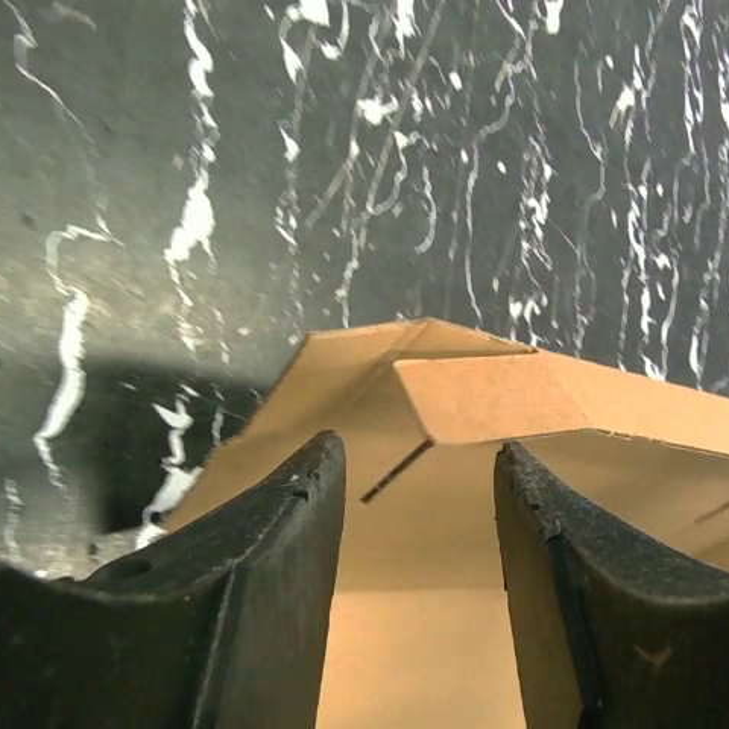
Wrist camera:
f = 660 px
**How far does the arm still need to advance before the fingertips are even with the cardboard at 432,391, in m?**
0.010

